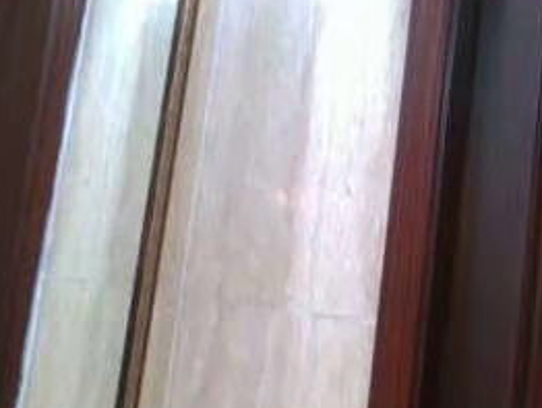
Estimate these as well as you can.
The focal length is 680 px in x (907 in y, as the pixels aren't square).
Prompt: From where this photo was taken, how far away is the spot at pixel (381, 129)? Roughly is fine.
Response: 111 centimeters

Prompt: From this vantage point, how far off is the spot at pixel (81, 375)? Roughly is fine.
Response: 125 centimeters

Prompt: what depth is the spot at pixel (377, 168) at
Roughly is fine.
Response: 110 centimeters

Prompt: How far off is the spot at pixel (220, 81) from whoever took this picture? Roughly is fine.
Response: 128 centimeters

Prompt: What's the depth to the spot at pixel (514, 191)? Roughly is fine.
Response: 108 centimeters

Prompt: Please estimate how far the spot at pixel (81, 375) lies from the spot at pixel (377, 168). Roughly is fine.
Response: 62 centimeters

